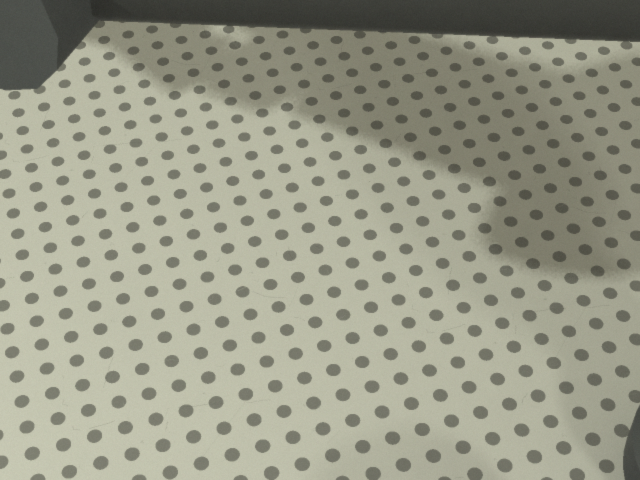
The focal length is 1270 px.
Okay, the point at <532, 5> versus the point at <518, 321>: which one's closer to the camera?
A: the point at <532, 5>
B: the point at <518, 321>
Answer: A
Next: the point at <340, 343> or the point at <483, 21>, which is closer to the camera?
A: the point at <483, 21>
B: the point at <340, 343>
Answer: A
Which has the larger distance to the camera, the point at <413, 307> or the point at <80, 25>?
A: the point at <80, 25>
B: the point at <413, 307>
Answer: B
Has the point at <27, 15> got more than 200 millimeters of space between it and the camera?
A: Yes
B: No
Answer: A
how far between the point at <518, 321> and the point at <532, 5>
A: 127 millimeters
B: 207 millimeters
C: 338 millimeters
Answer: C
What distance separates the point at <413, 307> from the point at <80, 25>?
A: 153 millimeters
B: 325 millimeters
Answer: B
